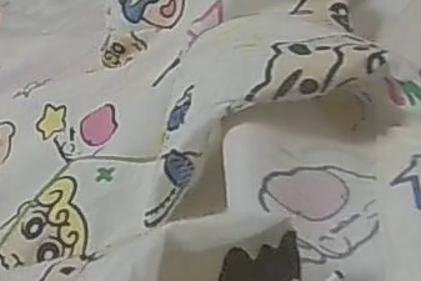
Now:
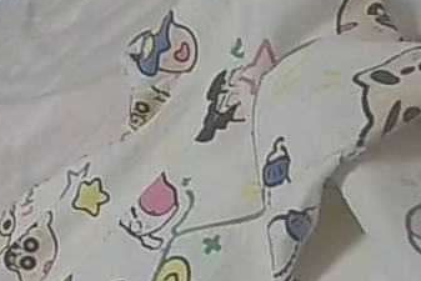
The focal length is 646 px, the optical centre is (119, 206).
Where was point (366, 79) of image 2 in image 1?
[283, 47]
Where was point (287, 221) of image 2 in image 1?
[168, 161]
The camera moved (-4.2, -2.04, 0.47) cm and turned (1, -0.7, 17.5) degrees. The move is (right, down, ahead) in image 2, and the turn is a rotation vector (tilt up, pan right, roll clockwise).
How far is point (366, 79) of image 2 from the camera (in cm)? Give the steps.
Same point in image 1: (283, 47)
Lens distortion: too large to triangulate
Depth ≈ 19.9 cm
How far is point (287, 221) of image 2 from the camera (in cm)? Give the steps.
Same point in image 1: (168, 161)
Lens distortion: small
With the camera's turn undone = (168, 161) rotated by (-1, 0.7, -17.5) degrees = (162, 158)
Disparity in x = 162 - 287 = -125 px
Pixels from centre = 162 - 119 = 43 px
Depth = (focal length · move right - pixels from centre · move ahead) / disparity = (646 · (-4.2) - 43 · 0.47) / (-125) = (-2713.2 - 20.21) / (-125) = -2733.41 / (-125) = 21.9 cm
